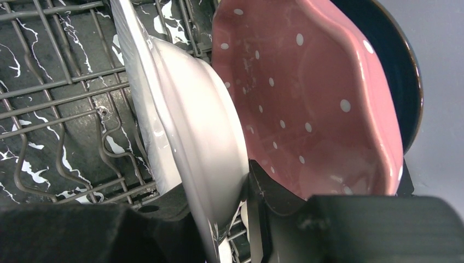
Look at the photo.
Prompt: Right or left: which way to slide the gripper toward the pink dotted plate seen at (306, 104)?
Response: Confirmed: right.

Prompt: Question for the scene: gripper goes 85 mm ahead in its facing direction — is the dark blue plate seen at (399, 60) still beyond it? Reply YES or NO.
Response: NO

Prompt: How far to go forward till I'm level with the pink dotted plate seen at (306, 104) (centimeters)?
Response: Still 1.8 cm.

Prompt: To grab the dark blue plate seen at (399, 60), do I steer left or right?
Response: From what I can see, right.

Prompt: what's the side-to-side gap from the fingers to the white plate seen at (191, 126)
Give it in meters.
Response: Estimate: 0.014 m left.

